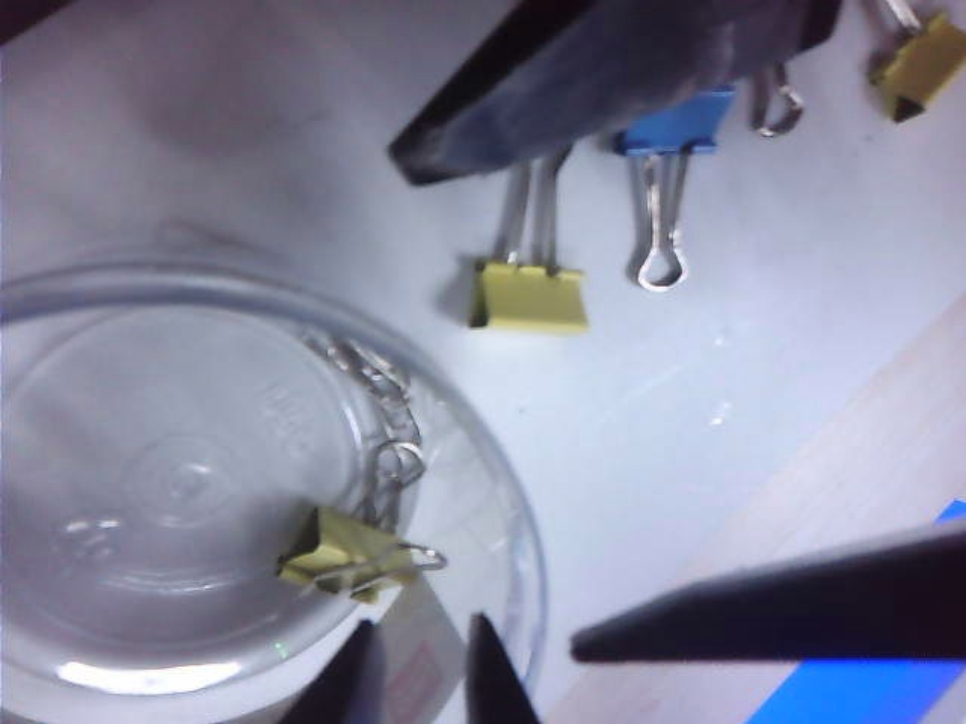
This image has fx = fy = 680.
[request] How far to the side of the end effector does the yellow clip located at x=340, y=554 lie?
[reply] left by 2.3 cm
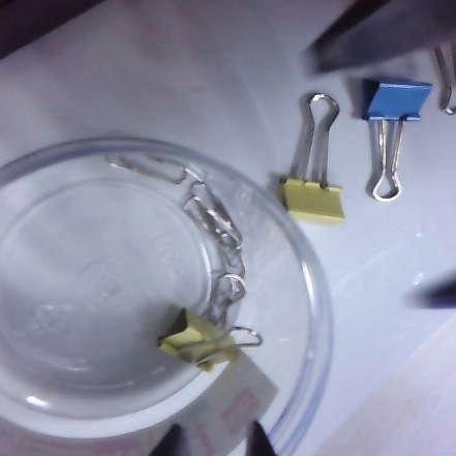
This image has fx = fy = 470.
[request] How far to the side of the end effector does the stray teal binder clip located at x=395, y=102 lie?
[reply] right by 6.0 cm
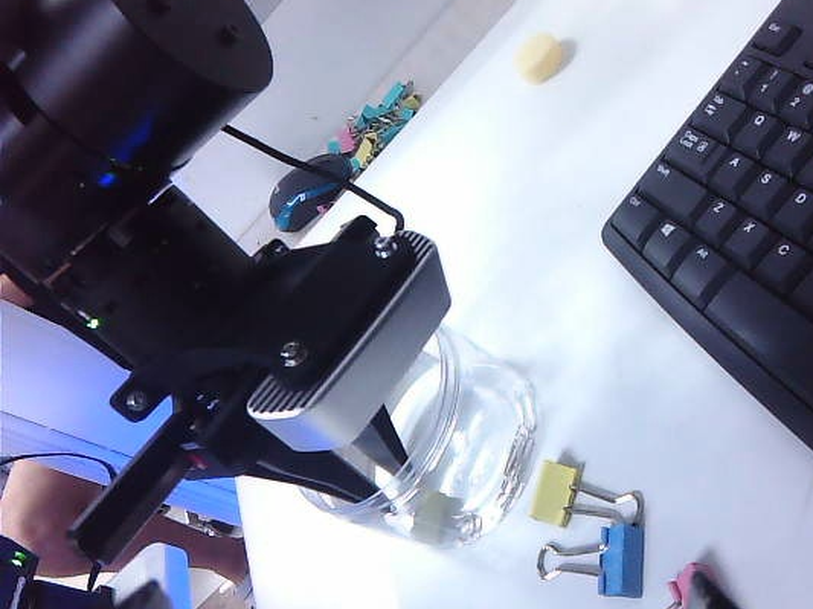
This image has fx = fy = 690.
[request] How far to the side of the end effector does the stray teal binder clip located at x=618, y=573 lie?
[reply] right by 5.3 cm
